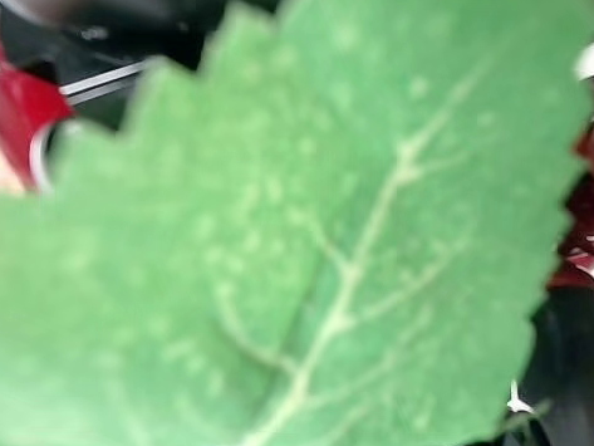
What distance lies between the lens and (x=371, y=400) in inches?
3.25

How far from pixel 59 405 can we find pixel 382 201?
6.8 cm

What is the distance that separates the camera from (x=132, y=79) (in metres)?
0.06

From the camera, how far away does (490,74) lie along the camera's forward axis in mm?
64

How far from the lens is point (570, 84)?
6.7 cm

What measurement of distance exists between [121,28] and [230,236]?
3.8 cm

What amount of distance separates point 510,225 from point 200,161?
0.209 feet

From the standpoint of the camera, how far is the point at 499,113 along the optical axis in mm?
68

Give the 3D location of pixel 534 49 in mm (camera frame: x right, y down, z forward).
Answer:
(41, -30, 62)

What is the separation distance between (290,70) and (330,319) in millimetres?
48

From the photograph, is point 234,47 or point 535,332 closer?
point 234,47

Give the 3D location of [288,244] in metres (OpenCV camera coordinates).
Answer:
(-0.001, 0.004, 0.071)

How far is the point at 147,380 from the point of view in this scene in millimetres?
70

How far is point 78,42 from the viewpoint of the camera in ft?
0.21

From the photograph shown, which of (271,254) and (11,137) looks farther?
(11,137)

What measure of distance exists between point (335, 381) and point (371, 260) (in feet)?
0.09

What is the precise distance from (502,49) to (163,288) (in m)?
0.07

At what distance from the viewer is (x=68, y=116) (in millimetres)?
77

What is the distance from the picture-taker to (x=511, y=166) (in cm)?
7.3

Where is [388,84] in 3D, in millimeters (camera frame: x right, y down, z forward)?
(16, -23, 63)

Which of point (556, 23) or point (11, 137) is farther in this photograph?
point (11, 137)
